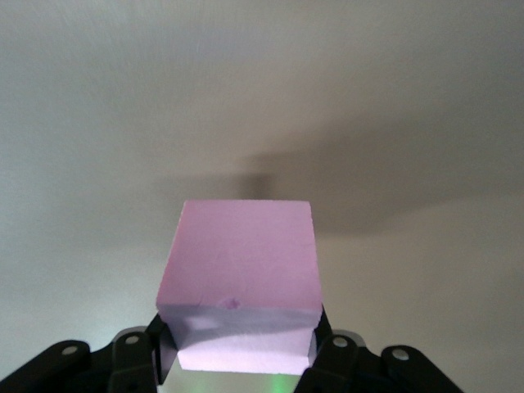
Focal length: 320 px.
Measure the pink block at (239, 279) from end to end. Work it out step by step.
Real size ≈ 7.7 cm
Opposite edges: (236, 371), (242, 200)
Size in pixels = sqrt((242 - 236)^2 + (371 - 200)^2) = 171 px
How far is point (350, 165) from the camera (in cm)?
19.7
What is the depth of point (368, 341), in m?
0.314
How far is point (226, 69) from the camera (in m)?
0.167
